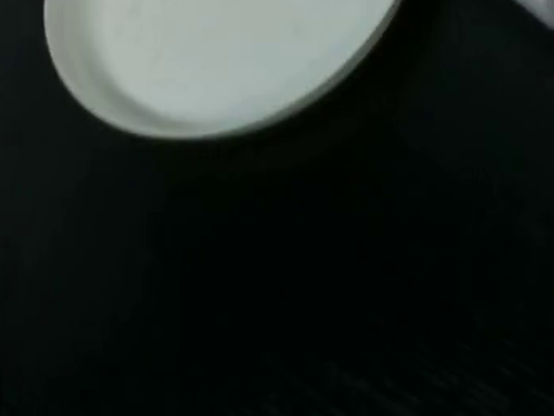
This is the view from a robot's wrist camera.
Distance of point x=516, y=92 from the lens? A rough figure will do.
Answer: 15 inches.
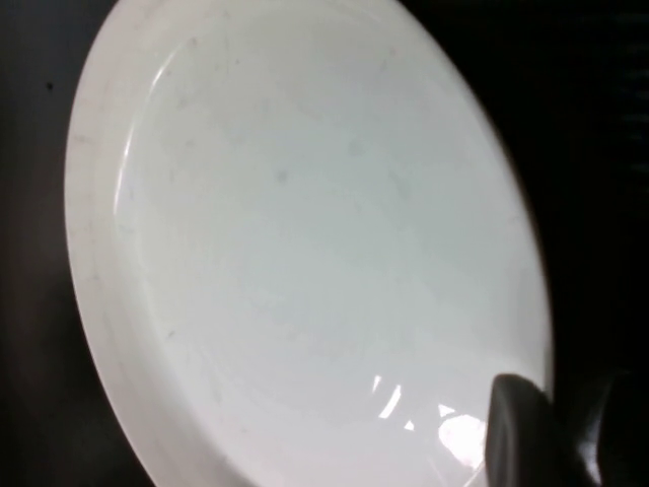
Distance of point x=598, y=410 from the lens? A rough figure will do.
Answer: 5 inches.
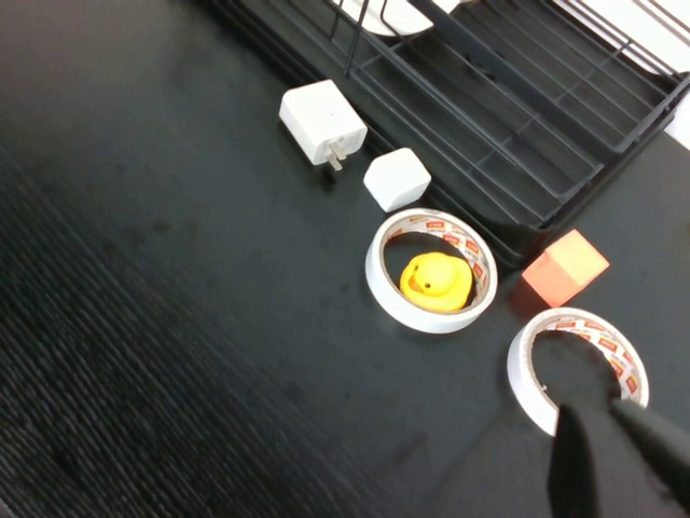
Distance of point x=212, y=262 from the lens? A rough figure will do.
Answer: 17 inches.
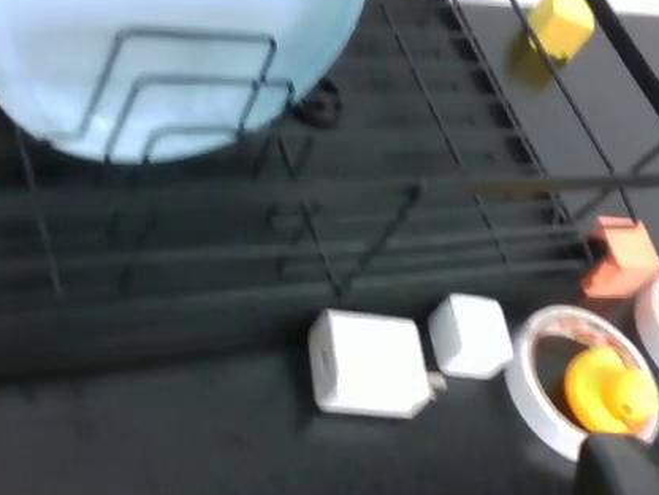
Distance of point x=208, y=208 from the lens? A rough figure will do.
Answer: 22 inches.
